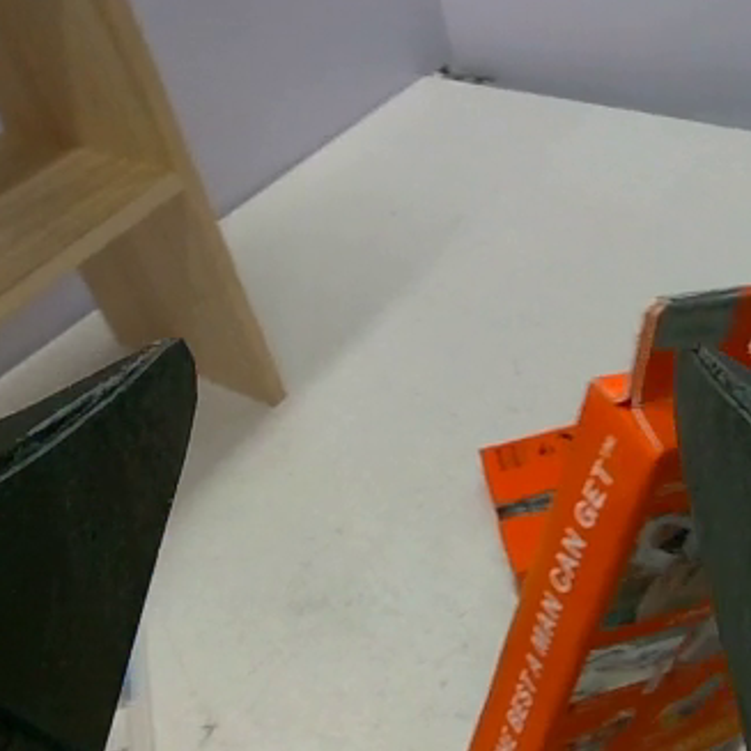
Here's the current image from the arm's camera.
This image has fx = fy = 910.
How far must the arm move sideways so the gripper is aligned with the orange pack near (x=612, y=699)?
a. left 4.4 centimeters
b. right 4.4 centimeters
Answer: b.
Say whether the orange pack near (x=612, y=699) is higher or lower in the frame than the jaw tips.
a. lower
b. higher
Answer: a.
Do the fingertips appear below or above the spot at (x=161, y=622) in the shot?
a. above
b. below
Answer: a.
